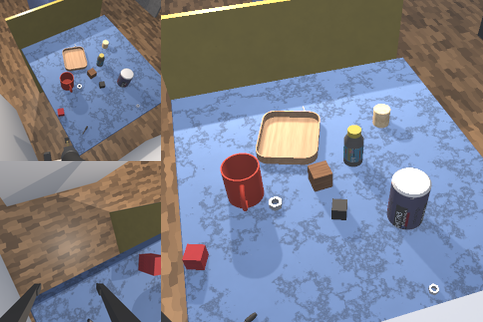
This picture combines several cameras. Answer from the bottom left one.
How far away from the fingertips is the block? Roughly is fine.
17 cm
